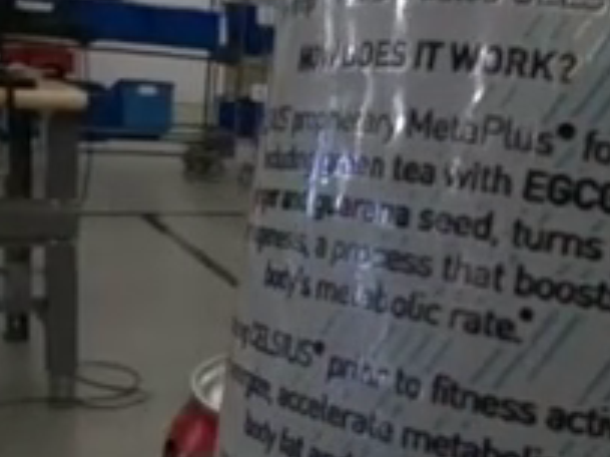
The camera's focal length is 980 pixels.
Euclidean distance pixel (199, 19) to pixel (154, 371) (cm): 243
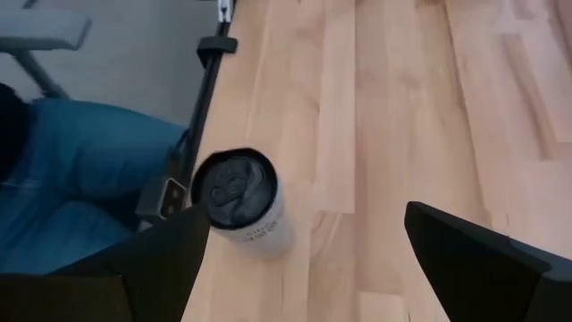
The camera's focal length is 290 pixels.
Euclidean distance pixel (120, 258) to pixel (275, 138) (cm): 31
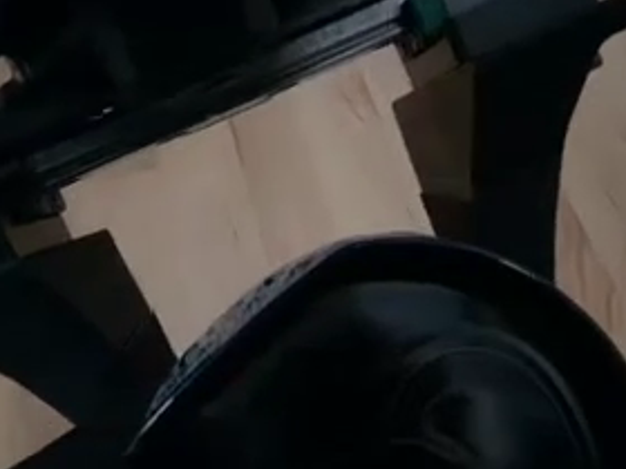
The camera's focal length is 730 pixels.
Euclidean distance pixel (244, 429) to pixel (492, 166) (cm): 6
